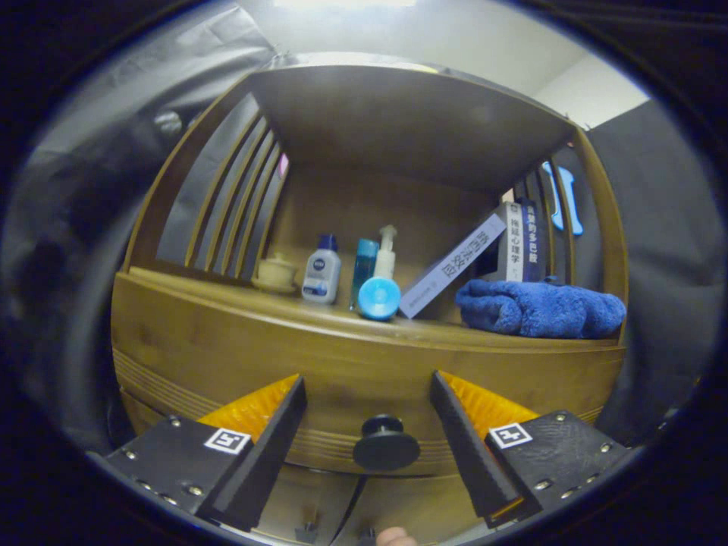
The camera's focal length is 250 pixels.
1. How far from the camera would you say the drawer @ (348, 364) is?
0.151m.
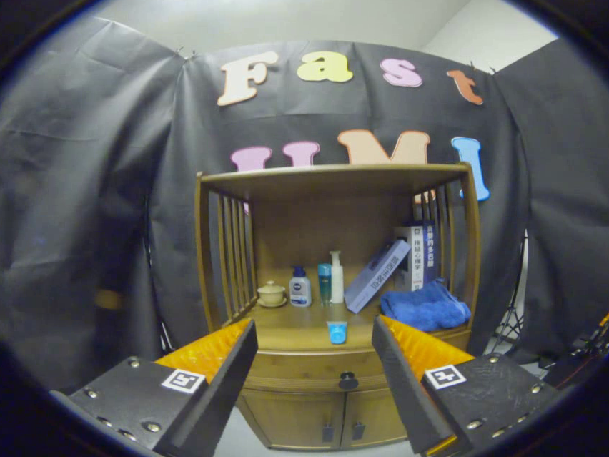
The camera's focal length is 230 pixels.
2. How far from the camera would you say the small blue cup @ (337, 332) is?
0.413m.
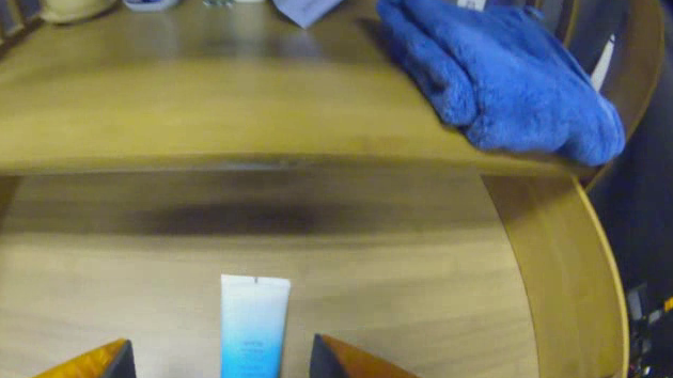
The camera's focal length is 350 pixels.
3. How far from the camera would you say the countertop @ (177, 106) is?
0.179m.
